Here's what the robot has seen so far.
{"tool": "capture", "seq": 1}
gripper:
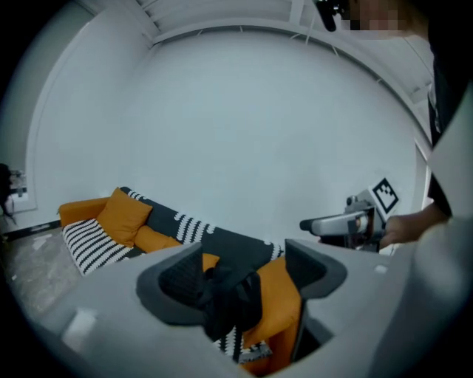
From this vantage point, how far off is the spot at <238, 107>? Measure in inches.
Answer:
I'd estimate 27.7 in.
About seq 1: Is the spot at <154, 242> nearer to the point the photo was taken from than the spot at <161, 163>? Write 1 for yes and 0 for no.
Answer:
1
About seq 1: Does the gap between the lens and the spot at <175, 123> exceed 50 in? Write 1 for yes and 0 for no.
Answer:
0
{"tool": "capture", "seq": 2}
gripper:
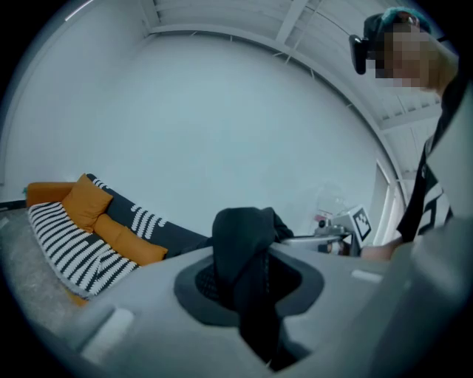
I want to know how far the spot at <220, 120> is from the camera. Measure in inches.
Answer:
Its depth is about 31.2 in.
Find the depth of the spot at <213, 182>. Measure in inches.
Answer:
I'd estimate 31.3 in.
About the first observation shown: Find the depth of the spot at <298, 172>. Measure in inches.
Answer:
That's 27.1 in.
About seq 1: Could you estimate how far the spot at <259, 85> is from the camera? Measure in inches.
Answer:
Approximately 26.6 in.
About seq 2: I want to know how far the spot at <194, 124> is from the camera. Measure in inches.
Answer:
Close to 30.1 in.
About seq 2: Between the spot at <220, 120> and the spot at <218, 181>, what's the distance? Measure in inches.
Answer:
Roughly 19.2 in in a straight line.
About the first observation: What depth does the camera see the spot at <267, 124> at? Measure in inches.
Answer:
Around 27.3 in.
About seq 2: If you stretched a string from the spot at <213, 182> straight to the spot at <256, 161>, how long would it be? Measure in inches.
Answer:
Straight line: 14.3 in.
